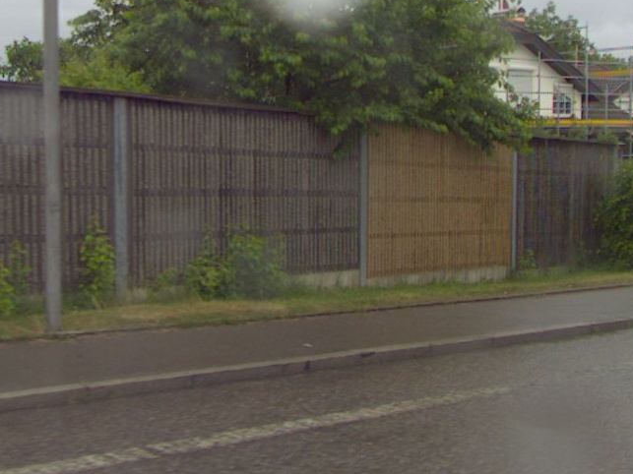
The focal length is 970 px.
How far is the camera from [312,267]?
1409cm

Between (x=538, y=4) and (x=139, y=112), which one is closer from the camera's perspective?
(x=139, y=112)

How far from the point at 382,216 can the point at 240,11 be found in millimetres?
4188

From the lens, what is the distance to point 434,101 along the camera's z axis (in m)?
16.1

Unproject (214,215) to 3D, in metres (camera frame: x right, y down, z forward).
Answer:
(-1.29, -0.25, 12.20)

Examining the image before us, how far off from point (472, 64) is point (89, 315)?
28.4ft

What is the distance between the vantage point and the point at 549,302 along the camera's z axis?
13365mm

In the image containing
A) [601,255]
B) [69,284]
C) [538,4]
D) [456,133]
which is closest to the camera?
[69,284]

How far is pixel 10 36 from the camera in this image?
33.6 meters

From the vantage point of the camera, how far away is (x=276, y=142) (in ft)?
43.3

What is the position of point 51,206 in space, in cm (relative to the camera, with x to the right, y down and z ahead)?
(-238, -26, 853)

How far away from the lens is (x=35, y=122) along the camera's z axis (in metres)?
9.94

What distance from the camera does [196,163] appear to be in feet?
39.1

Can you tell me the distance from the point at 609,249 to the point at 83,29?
1153cm

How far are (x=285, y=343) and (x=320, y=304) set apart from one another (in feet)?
7.55

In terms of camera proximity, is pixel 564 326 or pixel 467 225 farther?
pixel 467 225

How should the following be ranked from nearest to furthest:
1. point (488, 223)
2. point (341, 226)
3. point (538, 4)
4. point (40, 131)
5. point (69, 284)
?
point (40, 131) < point (69, 284) < point (341, 226) < point (488, 223) < point (538, 4)

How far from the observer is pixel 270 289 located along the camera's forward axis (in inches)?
484

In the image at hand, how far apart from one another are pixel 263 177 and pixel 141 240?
7.93 ft

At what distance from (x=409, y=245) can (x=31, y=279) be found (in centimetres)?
761

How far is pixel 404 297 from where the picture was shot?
1236 centimetres

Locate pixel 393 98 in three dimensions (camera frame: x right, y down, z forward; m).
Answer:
(1.15, -2.13, 16.04)

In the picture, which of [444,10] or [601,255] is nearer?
[444,10]
